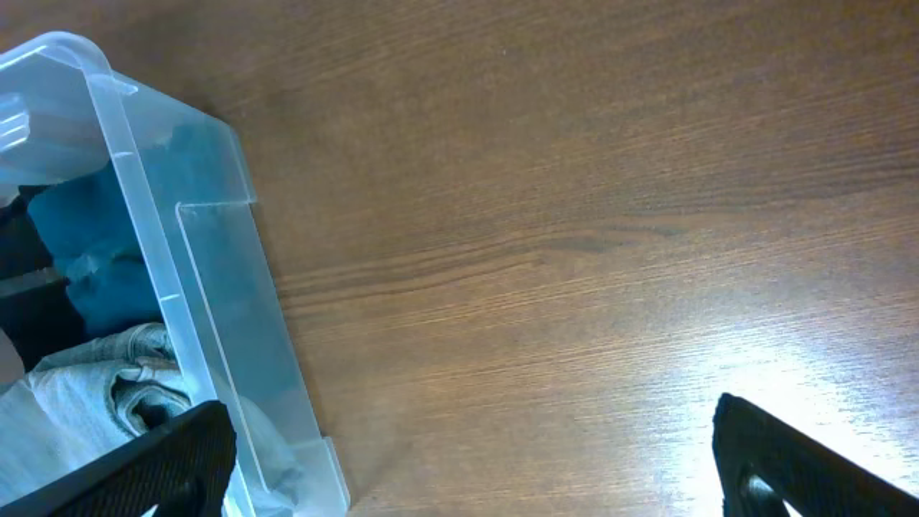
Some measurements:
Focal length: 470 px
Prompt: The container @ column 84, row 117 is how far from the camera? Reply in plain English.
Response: The range from the camera to the container is 31.1 cm.

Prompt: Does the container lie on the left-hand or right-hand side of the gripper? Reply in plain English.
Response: Compared with the jaws, the container is off to the left.

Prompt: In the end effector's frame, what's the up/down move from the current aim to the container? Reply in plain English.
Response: To bring the jaws onto the container vertically in the wrist view, the gripper should travel 2.8 cm up.

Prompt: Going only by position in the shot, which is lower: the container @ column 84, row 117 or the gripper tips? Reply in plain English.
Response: In the shot, the gripper tips appear lower than the container @ column 84, row 117.

